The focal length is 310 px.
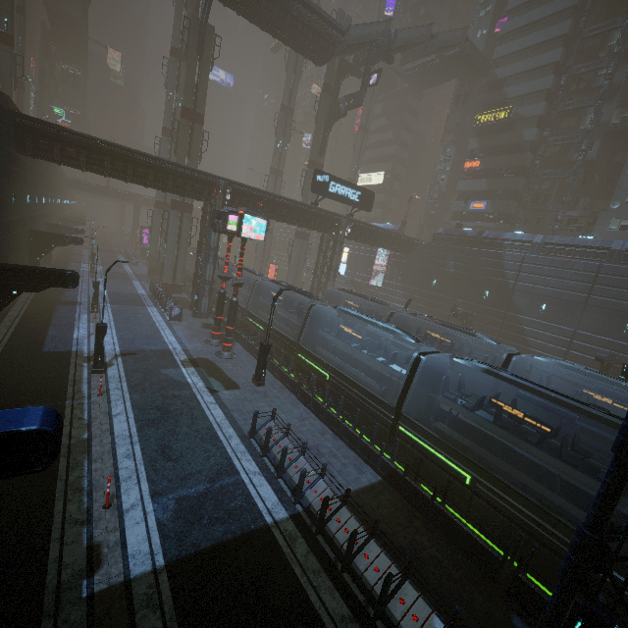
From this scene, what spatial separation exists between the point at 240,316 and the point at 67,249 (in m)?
42.6

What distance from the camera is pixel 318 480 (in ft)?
34.1

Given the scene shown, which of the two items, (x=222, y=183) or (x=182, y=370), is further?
(x=222, y=183)

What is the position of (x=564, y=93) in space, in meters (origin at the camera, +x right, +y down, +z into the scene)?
(31.94, -28.06, 40.00)

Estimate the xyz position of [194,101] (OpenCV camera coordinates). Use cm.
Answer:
(-1204, -2146, 3172)

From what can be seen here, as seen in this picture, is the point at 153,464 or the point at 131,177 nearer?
the point at 153,464

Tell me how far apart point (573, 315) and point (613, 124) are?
25.9 m

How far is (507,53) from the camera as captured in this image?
42.9 m

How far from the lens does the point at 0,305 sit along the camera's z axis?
12797 millimetres

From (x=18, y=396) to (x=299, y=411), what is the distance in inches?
461

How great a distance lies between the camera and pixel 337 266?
35.5 m

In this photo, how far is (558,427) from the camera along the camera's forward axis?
10461 millimetres

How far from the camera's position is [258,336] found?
23281mm

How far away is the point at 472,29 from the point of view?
4866cm

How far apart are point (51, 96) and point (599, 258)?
112m

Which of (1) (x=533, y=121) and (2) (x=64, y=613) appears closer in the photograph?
(2) (x=64, y=613)

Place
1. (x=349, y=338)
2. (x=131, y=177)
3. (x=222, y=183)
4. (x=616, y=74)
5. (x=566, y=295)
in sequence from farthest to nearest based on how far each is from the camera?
(x=616, y=74) → (x=566, y=295) → (x=222, y=183) → (x=131, y=177) → (x=349, y=338)

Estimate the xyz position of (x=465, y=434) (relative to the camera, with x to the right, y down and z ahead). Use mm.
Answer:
(6658, 5279, 13789)

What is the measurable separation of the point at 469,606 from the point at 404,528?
2381 mm

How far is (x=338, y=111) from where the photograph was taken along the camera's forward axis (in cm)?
3800

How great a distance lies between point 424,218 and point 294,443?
5028 cm

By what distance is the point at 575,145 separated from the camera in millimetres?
38969

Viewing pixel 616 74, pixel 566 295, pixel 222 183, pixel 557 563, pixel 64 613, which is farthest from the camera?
pixel 616 74
